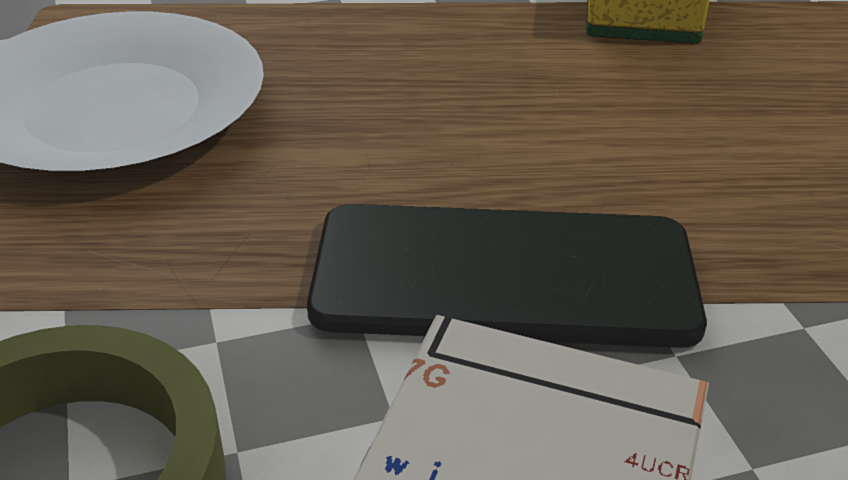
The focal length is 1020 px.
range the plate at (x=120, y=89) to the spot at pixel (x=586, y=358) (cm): 33
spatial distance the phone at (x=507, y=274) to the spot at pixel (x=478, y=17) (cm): 23
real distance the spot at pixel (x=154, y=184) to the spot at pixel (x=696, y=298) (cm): 23
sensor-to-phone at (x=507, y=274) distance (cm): 38
